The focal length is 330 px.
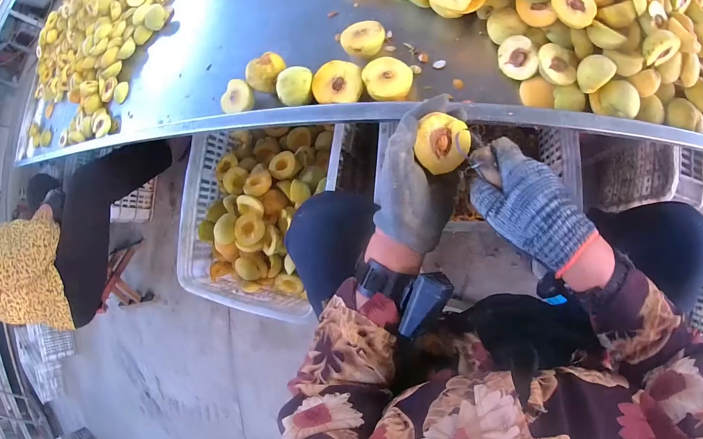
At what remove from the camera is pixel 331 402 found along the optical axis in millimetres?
273

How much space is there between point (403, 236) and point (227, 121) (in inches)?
12.23

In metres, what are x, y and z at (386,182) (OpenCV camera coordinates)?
(0.032, -0.034, 0.299)

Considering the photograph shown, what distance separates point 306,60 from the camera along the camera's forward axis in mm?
464

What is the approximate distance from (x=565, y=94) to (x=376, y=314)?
0.351m

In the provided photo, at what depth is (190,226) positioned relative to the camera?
2.219ft

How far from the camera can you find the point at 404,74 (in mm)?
380

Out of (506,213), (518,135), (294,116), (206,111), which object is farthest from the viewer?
(518,135)

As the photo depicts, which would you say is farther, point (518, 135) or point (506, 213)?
point (518, 135)

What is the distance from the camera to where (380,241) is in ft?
1.042

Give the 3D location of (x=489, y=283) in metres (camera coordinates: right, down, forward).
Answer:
(0.329, 0.157, 0.727)

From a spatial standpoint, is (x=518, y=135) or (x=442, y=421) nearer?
(x=442, y=421)

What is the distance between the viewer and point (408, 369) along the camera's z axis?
0.350 m

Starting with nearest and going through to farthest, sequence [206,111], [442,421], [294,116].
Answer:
[442,421] → [294,116] → [206,111]

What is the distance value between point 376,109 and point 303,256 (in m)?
0.201

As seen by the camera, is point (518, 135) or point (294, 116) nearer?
point (294, 116)

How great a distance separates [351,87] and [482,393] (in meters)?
0.375

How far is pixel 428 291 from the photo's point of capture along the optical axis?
0.967ft

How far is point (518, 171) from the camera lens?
0.826ft

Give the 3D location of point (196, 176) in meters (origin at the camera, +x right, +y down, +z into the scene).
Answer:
(-0.353, -0.095, 0.675)

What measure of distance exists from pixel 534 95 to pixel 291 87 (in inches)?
12.70

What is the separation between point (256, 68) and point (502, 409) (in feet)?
1.590

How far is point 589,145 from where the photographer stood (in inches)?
26.09
